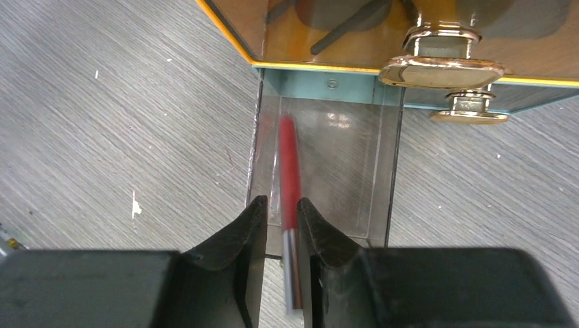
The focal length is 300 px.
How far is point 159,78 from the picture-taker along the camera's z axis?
0.246 meters

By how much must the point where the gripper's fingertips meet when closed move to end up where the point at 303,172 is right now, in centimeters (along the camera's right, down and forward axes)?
(1.6, -1.4, 7.7)

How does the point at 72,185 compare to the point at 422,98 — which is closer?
the point at 422,98

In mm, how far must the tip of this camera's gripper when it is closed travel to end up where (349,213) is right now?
89

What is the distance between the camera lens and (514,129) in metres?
0.203

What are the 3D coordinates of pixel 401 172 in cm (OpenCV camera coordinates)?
(8.4, 0.4, 21.5)

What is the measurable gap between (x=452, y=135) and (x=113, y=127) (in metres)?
0.271

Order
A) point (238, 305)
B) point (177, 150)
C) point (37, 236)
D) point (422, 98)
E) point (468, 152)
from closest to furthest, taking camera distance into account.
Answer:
point (238, 305) → point (422, 98) → point (468, 152) → point (177, 150) → point (37, 236)

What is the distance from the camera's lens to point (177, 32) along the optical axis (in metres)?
0.243

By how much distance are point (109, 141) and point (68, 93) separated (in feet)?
0.195

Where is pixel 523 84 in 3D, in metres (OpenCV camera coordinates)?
(0.110, -0.039, 0.135)

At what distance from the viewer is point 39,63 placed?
26.4 cm

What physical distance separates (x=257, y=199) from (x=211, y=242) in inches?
2.02

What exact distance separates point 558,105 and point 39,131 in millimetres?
414

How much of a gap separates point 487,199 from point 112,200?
29.5cm

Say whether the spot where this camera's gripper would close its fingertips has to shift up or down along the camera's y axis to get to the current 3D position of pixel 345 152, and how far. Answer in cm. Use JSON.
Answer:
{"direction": "up", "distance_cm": 2.9}

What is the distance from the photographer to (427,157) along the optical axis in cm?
21.2

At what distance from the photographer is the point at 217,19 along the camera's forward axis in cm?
10.5

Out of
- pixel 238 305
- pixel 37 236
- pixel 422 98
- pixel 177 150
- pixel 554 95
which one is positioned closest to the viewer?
pixel 238 305

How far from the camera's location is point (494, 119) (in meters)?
0.166

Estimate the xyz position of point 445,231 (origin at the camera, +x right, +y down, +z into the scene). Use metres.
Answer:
(0.114, 0.046, 0.210)

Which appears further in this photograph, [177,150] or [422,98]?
[177,150]

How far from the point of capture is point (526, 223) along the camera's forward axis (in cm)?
20.2

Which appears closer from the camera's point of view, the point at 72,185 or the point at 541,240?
the point at 541,240

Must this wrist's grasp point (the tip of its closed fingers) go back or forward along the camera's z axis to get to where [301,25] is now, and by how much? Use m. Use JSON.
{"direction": "back", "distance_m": 0.039}

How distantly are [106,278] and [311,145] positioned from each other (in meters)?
0.199

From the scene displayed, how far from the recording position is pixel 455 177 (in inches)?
8.22
